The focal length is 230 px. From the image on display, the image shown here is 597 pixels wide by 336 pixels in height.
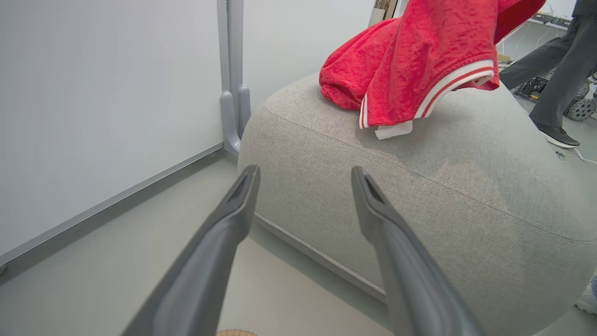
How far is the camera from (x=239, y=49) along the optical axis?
24.34 inches

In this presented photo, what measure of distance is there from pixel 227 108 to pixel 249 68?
13.9 cm

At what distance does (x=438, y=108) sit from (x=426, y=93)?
0.176 metres

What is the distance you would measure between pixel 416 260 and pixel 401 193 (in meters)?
0.259

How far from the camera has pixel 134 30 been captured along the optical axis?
39.4 cm

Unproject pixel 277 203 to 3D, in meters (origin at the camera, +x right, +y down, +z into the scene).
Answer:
(-0.042, 0.080, 0.412)

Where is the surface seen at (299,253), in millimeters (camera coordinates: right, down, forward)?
(-2, 224, 537)

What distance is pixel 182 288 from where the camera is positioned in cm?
5.4

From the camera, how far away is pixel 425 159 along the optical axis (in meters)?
0.306

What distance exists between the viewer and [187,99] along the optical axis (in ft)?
1.796

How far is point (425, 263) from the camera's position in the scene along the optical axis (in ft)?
0.201

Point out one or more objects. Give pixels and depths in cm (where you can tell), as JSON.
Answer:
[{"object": "white wall", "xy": [93, 94], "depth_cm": 38.2}, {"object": "grey post", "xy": [232, 70], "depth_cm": 63.1}, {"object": "dark shoe", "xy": [558, 136]}]

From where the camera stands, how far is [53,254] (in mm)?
438

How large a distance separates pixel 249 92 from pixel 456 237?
2.083 ft

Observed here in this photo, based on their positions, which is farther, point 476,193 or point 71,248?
point 71,248

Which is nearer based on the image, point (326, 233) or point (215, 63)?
point (326, 233)

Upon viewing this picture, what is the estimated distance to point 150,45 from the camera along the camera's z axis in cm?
42.8

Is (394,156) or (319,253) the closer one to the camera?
(394,156)
